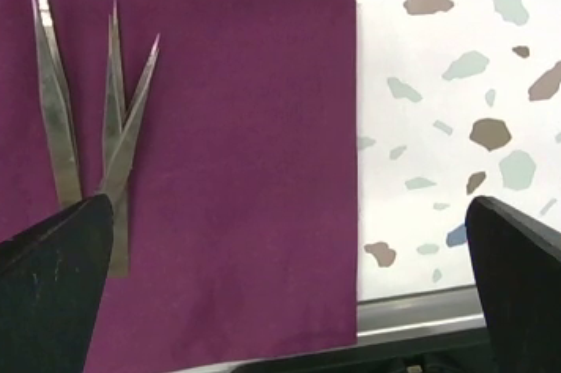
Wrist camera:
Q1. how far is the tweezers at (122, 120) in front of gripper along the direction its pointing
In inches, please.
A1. 3.2 in

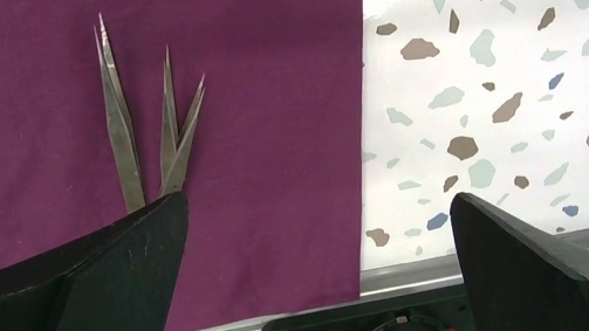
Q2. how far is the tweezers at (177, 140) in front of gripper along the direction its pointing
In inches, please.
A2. 2.7 in

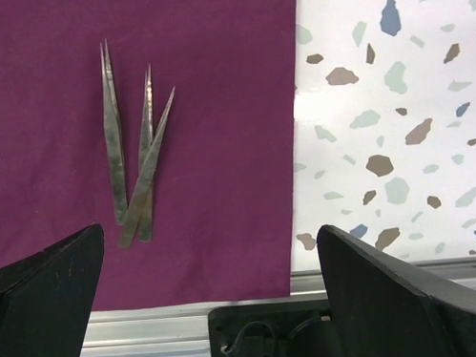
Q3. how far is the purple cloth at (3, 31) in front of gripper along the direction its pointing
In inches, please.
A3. 5.3 in

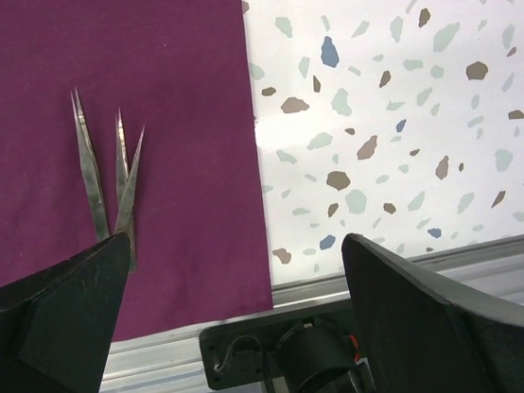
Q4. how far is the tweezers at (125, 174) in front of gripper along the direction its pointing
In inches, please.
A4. 3.9 in

